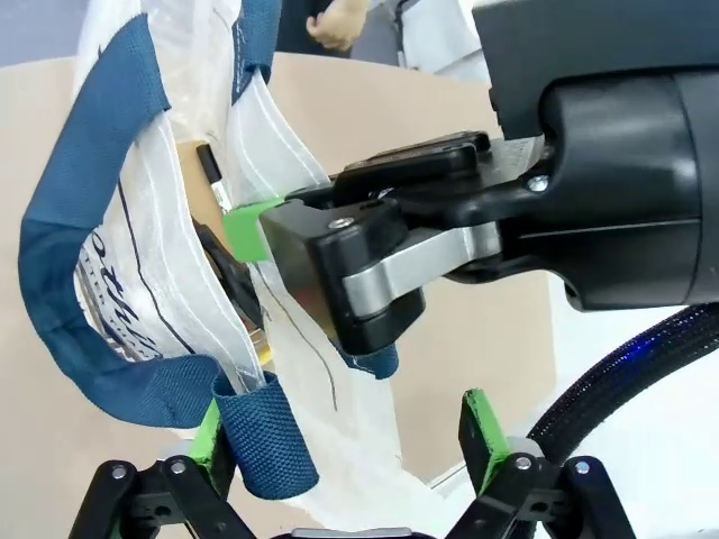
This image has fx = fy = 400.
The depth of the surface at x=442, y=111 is 606 millimeters.
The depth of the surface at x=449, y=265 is 95 millimeters.
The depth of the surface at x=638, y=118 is 71 millimeters.
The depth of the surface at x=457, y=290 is 612 millimeters.
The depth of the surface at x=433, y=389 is 574 millimeters.
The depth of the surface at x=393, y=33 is 1476 millimeters.
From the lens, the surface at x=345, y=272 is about 87 millimeters away.
